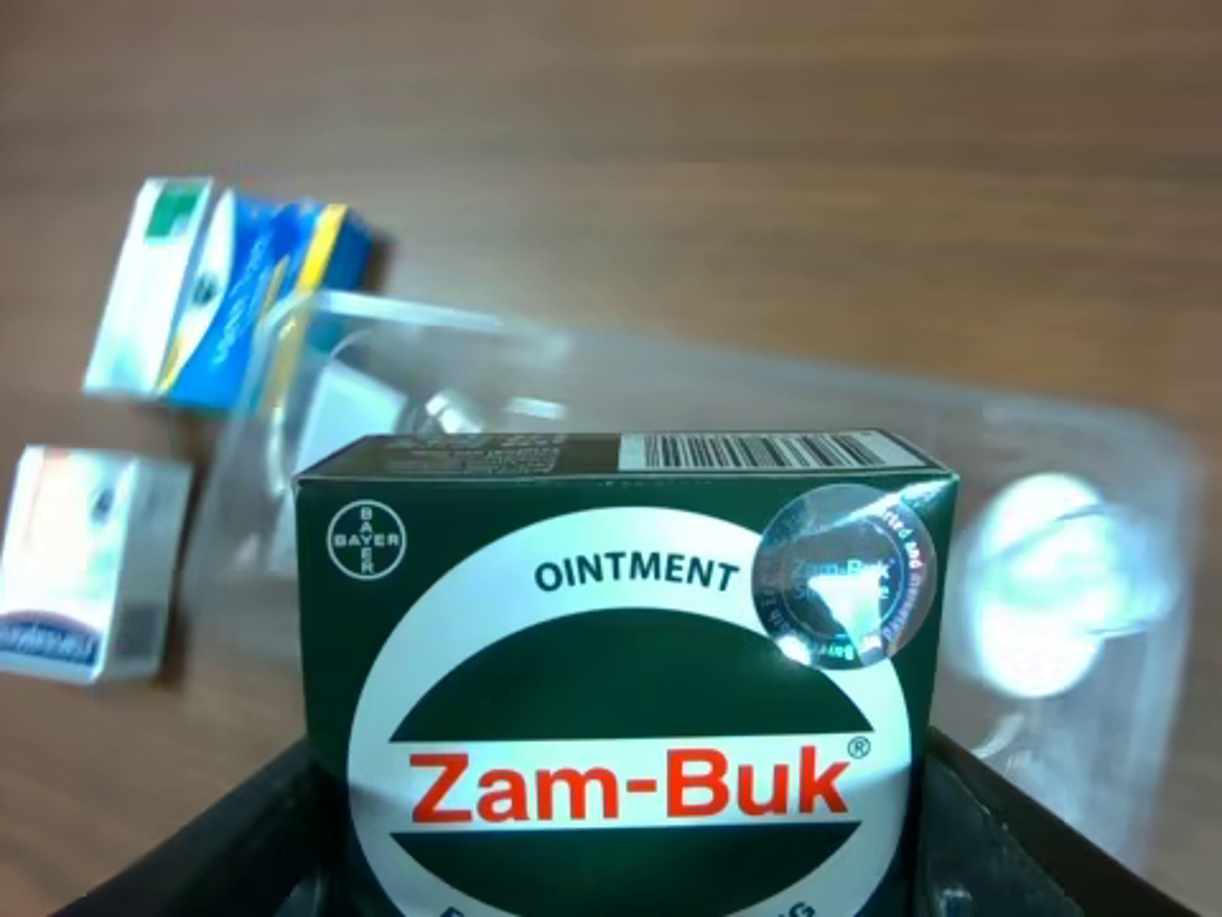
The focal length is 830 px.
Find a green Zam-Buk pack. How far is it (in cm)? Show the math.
Position in the image: (619, 615)
Edges: (306, 673), (933, 673)
Size in pixels = 933 - 306 = 627 px
Real size ≈ 6.0 cm
Depth = focal length · real size / size in pixels = 830 · 6.0 / 627 = 7.9 cm
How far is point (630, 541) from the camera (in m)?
0.077
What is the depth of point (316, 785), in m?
0.076
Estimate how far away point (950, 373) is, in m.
0.339
